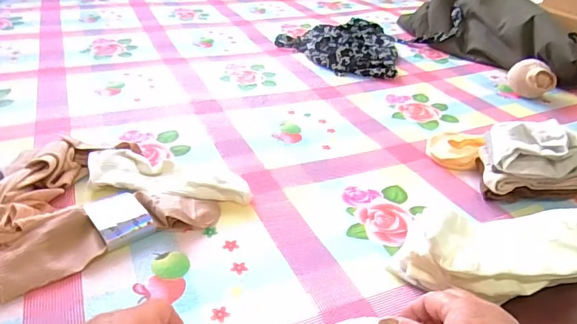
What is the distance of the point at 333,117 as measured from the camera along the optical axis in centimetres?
77.6

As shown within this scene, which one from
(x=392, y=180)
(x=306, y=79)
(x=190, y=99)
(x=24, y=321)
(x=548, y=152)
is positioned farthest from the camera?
(x=306, y=79)

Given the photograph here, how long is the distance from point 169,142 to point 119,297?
0.297m

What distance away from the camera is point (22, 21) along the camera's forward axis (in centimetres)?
114.2

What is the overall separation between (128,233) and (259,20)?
36.39 inches

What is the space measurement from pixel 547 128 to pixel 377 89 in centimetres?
37.5

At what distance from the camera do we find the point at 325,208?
1.795ft

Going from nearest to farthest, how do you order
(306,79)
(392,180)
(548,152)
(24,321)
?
1. (24,321)
2. (548,152)
3. (392,180)
4. (306,79)

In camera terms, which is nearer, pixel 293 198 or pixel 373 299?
pixel 373 299

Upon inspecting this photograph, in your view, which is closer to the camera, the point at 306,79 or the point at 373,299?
the point at 373,299

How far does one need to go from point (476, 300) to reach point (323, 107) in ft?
1.707

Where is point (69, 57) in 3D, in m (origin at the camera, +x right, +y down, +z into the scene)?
(-0.470, -0.224, 0.952)

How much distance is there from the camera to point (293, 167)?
633mm

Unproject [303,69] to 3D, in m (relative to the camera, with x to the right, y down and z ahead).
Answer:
(0.032, -0.201, 0.958)

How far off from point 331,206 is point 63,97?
526mm

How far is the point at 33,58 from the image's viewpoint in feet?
3.127

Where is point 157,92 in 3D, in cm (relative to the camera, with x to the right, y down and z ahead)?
(-24.0, -12.6, 81.0)

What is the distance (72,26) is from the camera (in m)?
1.113

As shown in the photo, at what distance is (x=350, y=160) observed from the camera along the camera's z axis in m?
0.657

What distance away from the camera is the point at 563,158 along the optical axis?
21.18 inches

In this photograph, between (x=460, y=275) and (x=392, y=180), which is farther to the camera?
(x=392, y=180)

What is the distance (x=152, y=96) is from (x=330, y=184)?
1.284ft

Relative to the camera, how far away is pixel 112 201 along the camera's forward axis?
0.506m
